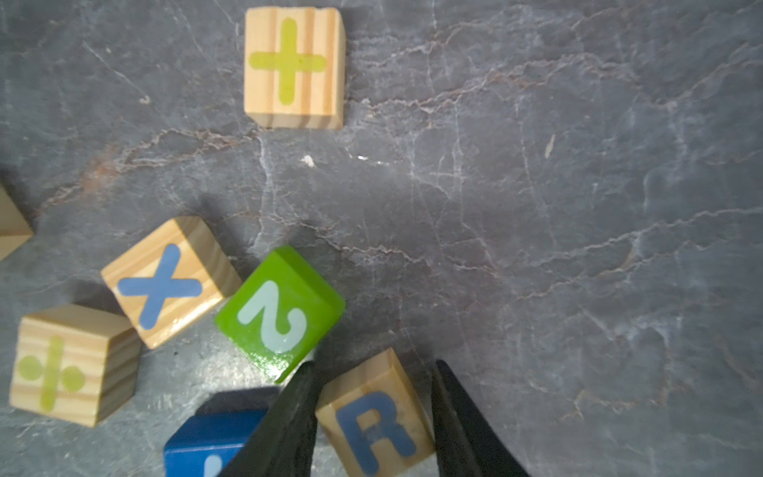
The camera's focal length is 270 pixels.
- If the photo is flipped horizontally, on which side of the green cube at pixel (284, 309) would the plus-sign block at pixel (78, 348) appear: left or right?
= right
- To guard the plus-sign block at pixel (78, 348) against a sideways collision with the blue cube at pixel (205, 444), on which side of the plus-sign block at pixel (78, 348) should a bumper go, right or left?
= right
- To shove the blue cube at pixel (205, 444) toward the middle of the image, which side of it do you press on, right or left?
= left
